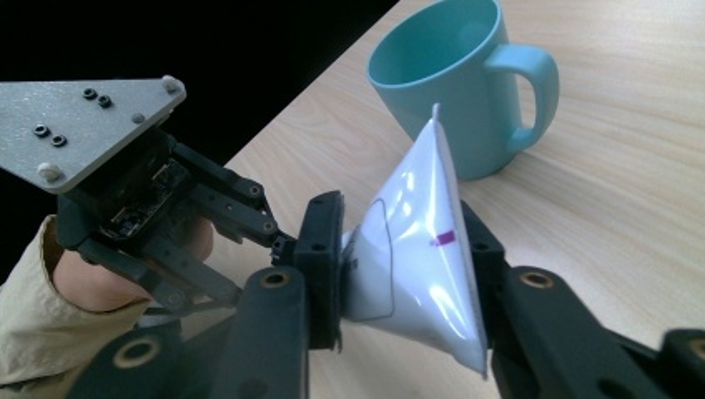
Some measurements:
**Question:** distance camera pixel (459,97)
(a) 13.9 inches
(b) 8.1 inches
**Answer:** (b)

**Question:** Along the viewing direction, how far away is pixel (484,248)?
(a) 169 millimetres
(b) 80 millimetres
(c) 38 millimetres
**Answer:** (b)

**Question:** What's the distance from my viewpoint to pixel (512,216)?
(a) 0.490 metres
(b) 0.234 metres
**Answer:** (b)

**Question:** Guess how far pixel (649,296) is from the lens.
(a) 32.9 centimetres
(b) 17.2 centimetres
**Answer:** (b)

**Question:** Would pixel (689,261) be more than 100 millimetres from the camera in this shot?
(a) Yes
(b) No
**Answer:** (a)

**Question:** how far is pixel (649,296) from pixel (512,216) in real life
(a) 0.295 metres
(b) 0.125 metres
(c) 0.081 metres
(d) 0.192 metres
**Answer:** (c)

